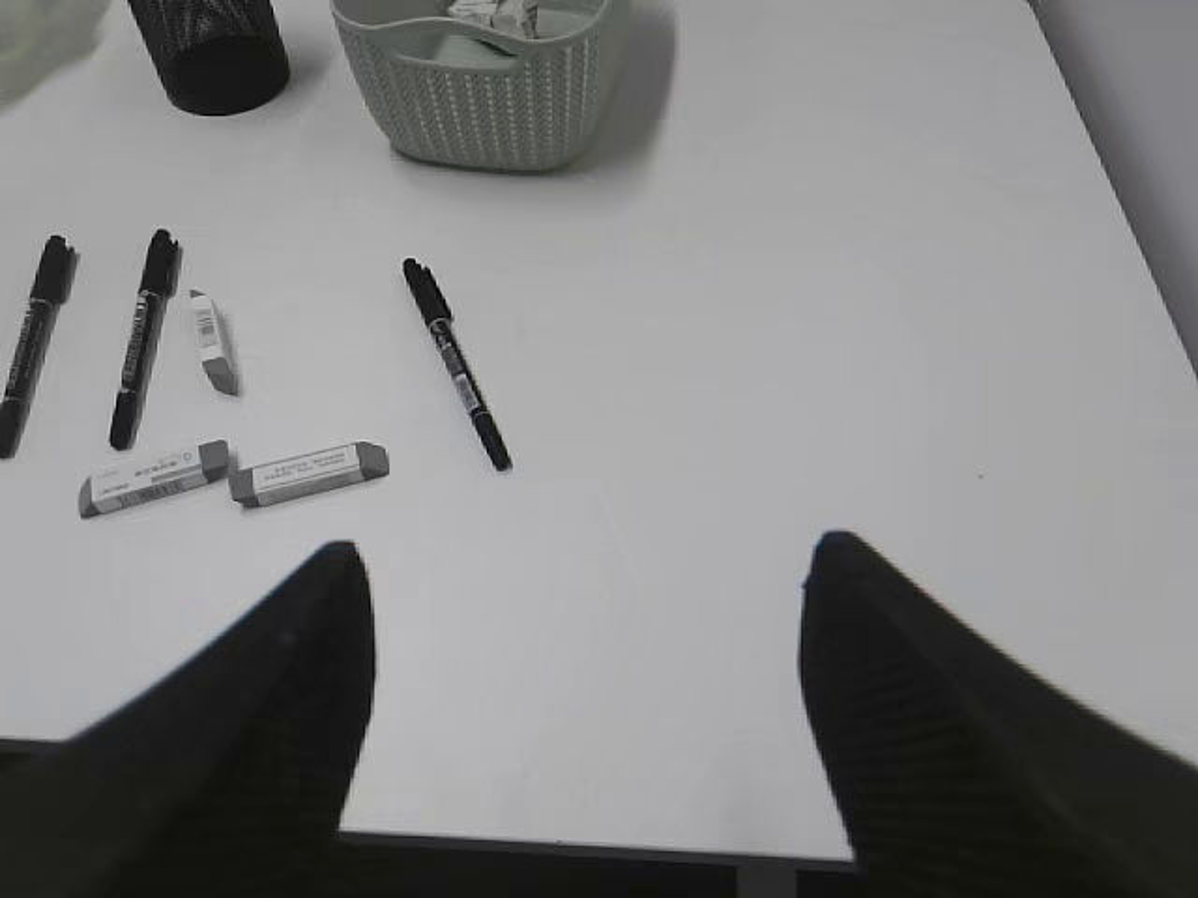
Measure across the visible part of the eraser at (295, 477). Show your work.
Physical size ~ 6.4 cm
Edge pixels: (233, 493), (385, 455)
Size in the image = sqrt((385 - 233)**2 + (493 - 455)**2) = 157 px
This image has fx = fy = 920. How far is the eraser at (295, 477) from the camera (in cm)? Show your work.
Depth = focal length * physical size / size in the image = 920 * 6.4 / 157 = 37.5 cm
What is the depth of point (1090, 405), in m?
0.425
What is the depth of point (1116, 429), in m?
0.417
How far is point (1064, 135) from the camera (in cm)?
54.6
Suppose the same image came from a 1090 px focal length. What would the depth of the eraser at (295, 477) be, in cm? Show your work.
Depth = focal length * physical size / size in the image = 1090 * 6.4 / 157 = 44.4 cm
